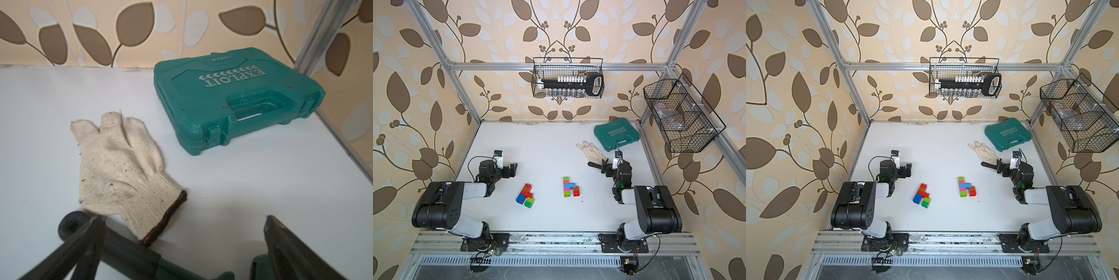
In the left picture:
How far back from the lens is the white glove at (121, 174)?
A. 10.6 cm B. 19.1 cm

B

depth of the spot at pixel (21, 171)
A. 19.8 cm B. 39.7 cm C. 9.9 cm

A

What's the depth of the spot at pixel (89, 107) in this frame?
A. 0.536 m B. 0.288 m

B

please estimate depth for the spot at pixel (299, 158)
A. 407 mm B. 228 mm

B

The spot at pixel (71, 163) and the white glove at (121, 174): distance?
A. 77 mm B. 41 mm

A

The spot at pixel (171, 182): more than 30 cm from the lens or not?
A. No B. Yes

A

